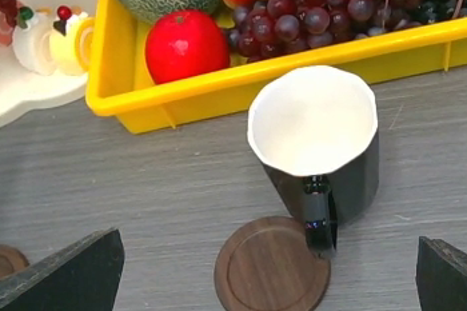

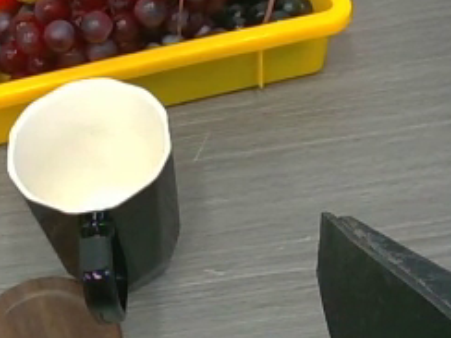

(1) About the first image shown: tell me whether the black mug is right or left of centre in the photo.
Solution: Right
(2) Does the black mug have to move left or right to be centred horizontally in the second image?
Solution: Right
